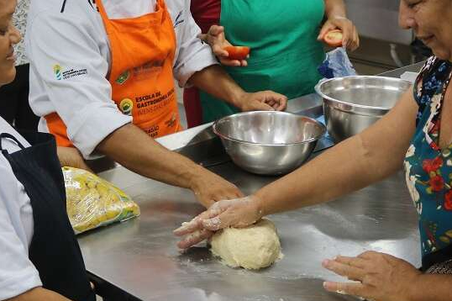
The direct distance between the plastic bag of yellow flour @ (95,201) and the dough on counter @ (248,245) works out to 0.3 m.
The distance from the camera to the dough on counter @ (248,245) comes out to 2.1 m.
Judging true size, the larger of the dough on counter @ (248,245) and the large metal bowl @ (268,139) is the large metal bowl.
